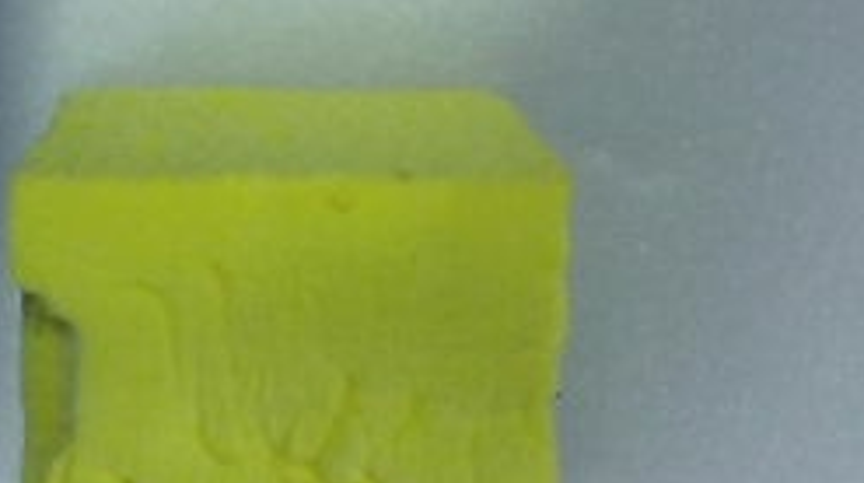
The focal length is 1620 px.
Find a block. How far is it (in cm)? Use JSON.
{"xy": [299, 295], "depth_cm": 16.4}
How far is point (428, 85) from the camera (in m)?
0.220
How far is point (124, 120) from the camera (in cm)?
19.8
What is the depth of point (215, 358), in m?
0.164
